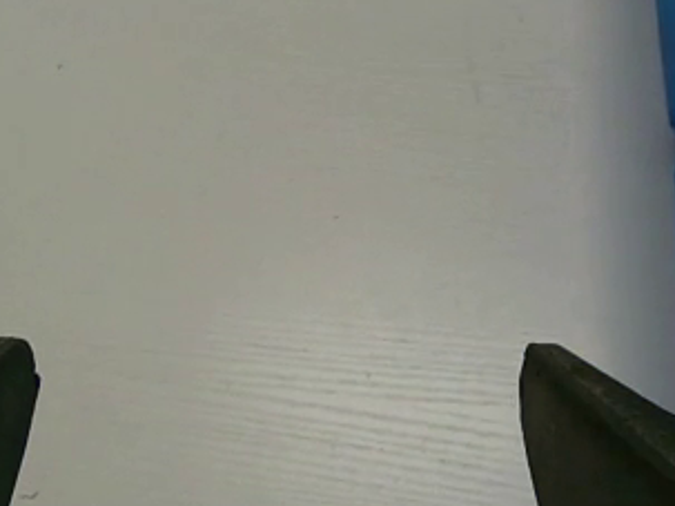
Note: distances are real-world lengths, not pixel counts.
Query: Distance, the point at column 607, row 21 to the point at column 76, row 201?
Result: ~316 millimeters
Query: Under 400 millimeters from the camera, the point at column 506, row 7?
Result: nope
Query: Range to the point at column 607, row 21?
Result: ~511 millimeters
